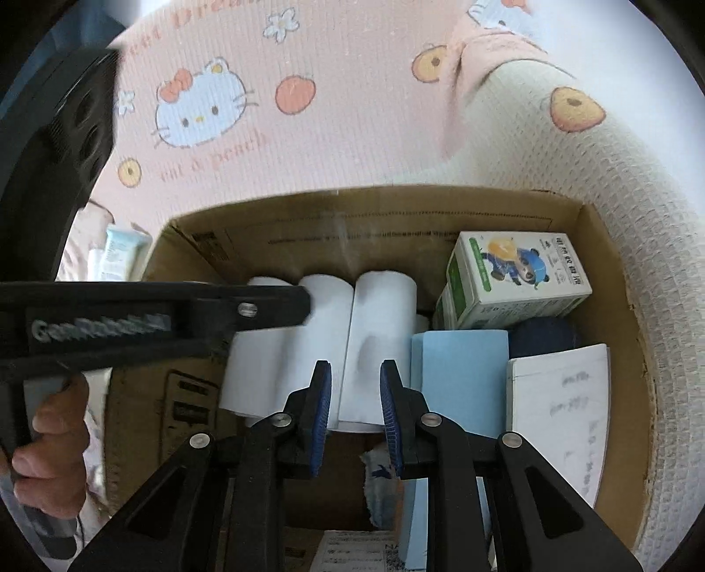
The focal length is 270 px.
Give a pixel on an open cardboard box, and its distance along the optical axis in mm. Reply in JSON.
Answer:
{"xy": [397, 229], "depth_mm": 180}

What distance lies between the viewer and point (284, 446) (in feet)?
0.228

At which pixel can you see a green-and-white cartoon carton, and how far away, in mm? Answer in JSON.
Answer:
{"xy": [520, 273], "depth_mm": 151}

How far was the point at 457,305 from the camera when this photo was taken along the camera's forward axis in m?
0.179

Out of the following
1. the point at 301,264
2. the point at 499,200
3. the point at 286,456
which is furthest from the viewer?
the point at 301,264

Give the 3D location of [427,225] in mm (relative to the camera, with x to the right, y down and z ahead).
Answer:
(51, -47, 175)

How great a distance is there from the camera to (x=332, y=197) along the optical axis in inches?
6.36

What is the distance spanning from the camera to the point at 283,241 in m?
0.193

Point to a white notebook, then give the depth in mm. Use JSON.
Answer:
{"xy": [560, 396], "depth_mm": 122}

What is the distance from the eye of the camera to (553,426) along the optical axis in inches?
4.62

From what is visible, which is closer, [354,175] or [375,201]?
[375,201]

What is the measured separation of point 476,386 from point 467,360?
18mm

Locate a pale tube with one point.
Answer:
(119, 255)

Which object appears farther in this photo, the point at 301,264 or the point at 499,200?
the point at 301,264

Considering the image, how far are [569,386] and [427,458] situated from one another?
0.424ft

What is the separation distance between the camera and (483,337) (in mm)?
159

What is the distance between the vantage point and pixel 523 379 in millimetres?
129

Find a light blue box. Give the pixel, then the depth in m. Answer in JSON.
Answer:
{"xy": [463, 365], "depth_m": 0.154}

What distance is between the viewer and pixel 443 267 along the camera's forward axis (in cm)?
20.8

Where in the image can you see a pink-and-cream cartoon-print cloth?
(309, 132)

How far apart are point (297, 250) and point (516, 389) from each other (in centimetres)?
17.7

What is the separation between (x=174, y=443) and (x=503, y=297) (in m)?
0.236

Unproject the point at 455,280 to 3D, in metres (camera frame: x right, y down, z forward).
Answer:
(0.074, -0.010, 0.184)
